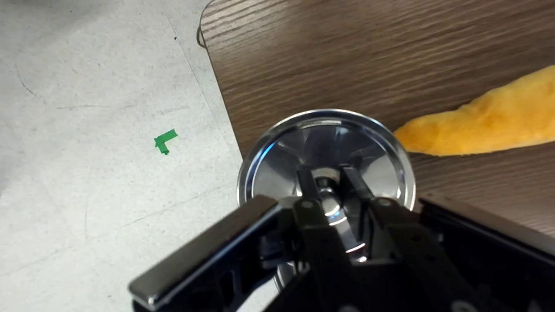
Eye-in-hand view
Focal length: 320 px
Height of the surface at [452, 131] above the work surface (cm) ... 2
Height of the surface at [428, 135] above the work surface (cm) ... 2
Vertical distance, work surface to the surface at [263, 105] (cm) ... 0
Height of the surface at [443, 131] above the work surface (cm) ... 2
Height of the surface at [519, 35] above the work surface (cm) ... 0
